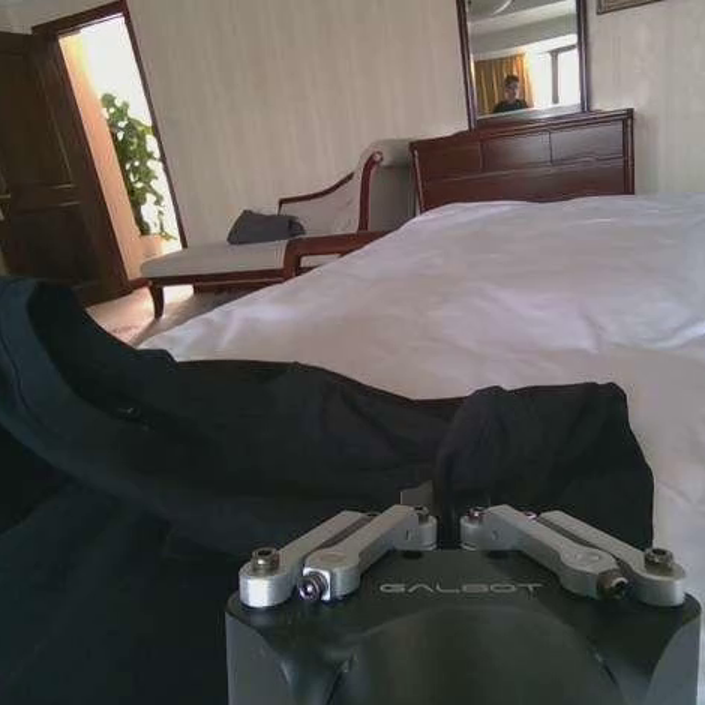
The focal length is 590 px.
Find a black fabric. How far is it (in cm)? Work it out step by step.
Pixel: (254, 225)
Edge pixels: (233, 227), (302, 227)
Size in the image = 302 - 233 = 69 px
Actual size ≈ 45.5 cm
Depth = focal length · actual size / size in the image = 590 · 45.5 / 69 = 389.1 cm
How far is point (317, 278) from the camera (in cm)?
102.5
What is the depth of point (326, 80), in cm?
371.9
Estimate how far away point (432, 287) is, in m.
0.787
